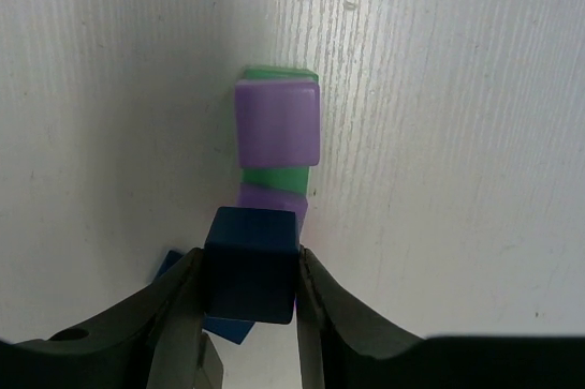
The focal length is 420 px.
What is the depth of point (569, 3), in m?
0.189
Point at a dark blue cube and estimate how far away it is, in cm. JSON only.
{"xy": [251, 243], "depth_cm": 13.1}
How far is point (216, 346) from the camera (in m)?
0.255
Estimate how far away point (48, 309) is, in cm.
24.2
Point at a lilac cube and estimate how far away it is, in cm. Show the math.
Location: (277, 111)
Edge pixels: (277, 79), (277, 167)
Apparent size = 167 - 79 = 88 px
Actual size: about 3.1 cm
Distance = focal length * actual size / apparent size = 420 * 3.1 / 88 = 14.8 cm
